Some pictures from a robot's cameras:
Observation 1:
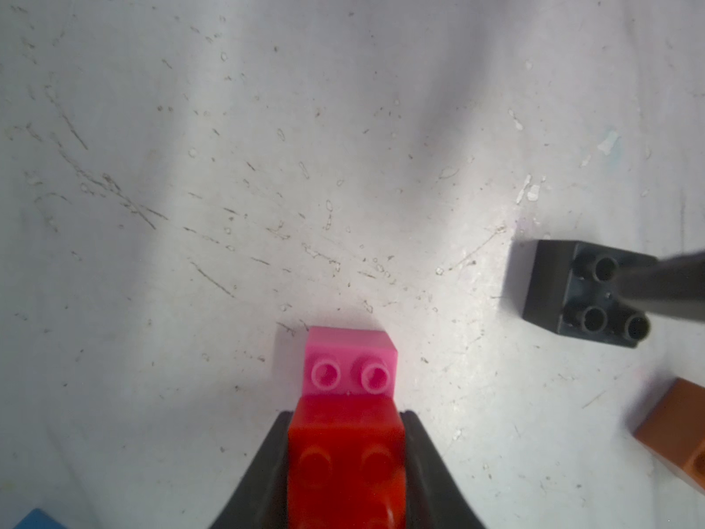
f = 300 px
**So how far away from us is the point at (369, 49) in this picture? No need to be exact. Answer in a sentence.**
Seen from the camera, the point at (369, 49) lies at a depth of 11 centimeters.

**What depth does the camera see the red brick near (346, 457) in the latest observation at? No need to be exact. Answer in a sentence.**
The depth of the red brick near (346, 457) in the latest observation is 8 centimeters.

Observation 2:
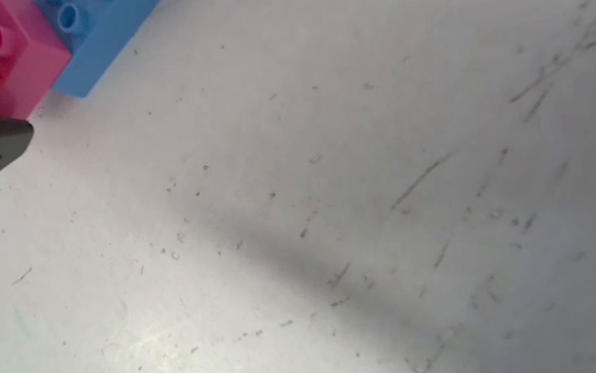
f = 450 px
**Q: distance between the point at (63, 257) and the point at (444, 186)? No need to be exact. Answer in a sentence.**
The straight-line distance between the point at (63, 257) and the point at (444, 186) is 14 centimeters.

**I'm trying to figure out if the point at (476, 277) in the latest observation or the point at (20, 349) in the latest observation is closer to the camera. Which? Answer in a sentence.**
Measured from the camera, the closer of the point at (476, 277) in the latest observation and the point at (20, 349) in the latest observation is the point at (476, 277) in the latest observation.

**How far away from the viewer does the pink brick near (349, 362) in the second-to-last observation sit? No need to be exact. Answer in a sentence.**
The distance from the camera to the pink brick near (349, 362) in the second-to-last observation is 10 centimeters.

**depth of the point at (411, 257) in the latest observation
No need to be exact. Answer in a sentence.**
The scene depth at the point at (411, 257) in the latest observation is 14 centimeters.

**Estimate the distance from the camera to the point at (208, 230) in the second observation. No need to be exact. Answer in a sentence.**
Seen from the camera, the point at (208, 230) in the second observation lies at a depth of 15 centimeters.

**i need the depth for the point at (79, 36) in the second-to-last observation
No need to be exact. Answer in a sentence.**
The distance between the lens and the point at (79, 36) in the second-to-last observation is 10 centimeters.

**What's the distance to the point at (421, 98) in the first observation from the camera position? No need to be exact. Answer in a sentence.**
The point at (421, 98) in the first observation is at a depth of 11 centimeters.

